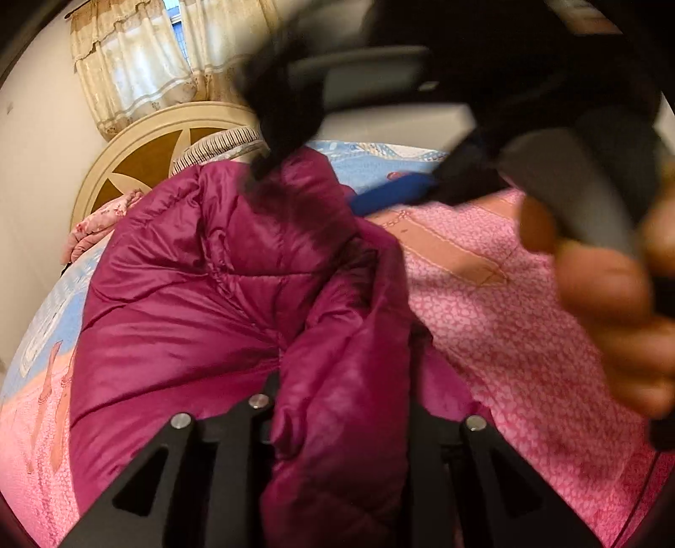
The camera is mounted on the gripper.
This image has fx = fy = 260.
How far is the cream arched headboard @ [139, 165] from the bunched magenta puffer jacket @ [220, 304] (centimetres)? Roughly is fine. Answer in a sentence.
Measured in 3D, the distance from the cream arched headboard @ [139, 165] to the bunched magenta puffer jacket @ [220, 304] is 180 centimetres.
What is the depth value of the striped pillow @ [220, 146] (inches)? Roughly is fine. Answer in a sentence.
The striped pillow @ [220, 146] sits 48 inches from the camera.
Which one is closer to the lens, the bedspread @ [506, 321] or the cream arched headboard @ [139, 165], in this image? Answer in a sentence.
When the bedspread @ [506, 321] and the cream arched headboard @ [139, 165] are compared by distance to the camera, the closer is the bedspread.
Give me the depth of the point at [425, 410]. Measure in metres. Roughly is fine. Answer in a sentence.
Measured from the camera, the point at [425, 410] is 0.07 metres away.
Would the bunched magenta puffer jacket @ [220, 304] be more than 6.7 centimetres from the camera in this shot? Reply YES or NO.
YES.
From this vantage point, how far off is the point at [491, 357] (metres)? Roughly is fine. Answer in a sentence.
Looking through the camera, the point at [491, 357] is about 0.12 metres away.
